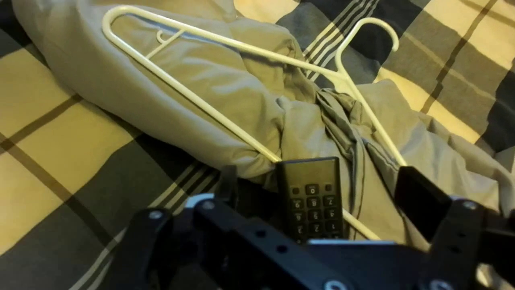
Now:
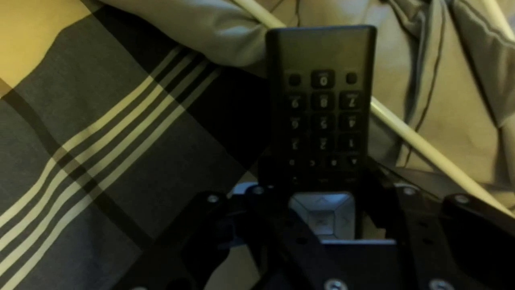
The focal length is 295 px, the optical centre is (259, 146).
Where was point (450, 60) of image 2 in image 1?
[369, 177]
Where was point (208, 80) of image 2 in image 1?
[217, 185]
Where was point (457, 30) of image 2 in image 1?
[371, 159]
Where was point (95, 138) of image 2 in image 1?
hidden
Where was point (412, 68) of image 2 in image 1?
[350, 180]
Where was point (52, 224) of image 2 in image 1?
out of view
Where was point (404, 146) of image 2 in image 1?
[350, 229]
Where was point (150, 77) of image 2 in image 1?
[175, 183]
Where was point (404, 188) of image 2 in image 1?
on the gripper
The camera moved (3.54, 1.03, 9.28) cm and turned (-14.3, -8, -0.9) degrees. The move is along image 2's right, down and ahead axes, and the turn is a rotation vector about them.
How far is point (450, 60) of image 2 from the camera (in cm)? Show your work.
In image 1: (369, 177)
Lens distortion: small
Corrected for the turn = (369, 177) rotated by (14.3, 8, 0.9) degrees = (420, 105)
Shift in y = 105 - 60 = 45 px
Pixels from centre = 105 - 146 = -41 px
Depth = (focal length · move down - pixels from centre · move ahead) / shift = (295 · 1.03 - (-41) · 9.28) / 45 = (303.85 - (-380.48)) / 45 = 684.33 / 45 = 15.2 cm
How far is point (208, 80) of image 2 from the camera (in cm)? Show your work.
In image 1: (217, 185)
Lens distortion: small
Corrected for the turn = (217, 185) rotated by (14.3, 8, 0.9) degrees = (259, 111)
Shift in x = 259 - 208 = 51 px
Pixels from centre = 259 - 259 = 0 px
Depth = (focal length · move right - pixels from centre · move ahead) / shift = (295 · 3.54 - 0 · 9.28) / 51 = (1044.3 - 0) / 51 = 1044.3 / 51 = 20.5 cm
